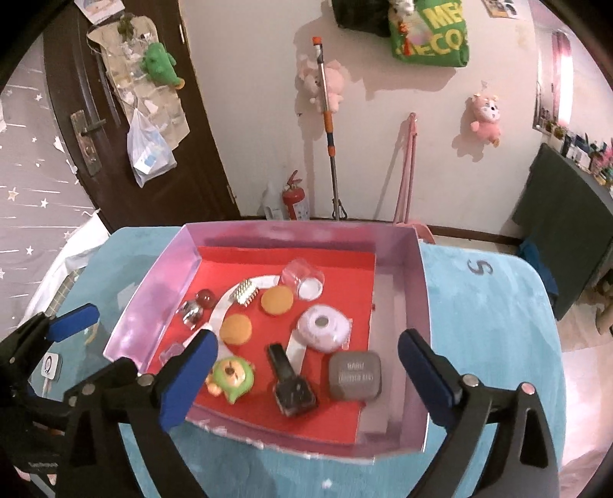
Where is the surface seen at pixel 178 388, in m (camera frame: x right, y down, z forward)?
(-0.047, 0.045, 0.069)

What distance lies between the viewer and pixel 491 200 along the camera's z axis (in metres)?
0.997

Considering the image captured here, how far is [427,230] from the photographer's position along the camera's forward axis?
121.7 cm

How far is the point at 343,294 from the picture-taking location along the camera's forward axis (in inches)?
10.62

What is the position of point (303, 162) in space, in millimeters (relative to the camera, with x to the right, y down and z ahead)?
(-18, -555, 1178)

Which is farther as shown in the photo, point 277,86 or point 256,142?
point 256,142

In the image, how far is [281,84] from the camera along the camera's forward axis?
862 mm

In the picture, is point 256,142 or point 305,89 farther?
point 256,142

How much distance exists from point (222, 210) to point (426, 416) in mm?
1461

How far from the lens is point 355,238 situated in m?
0.267

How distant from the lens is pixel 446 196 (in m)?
1.088

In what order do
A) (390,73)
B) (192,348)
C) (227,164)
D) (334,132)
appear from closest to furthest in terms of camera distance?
(192,348)
(390,73)
(334,132)
(227,164)

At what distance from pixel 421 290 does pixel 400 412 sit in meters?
0.118

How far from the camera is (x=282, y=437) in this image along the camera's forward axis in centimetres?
17.1

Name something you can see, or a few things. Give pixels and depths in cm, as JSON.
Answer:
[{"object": "pink tray", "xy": [417, 306], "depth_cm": 20.3}]

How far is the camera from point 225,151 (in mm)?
1211

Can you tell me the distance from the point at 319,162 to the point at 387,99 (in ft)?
1.619

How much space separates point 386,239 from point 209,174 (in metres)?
1.232
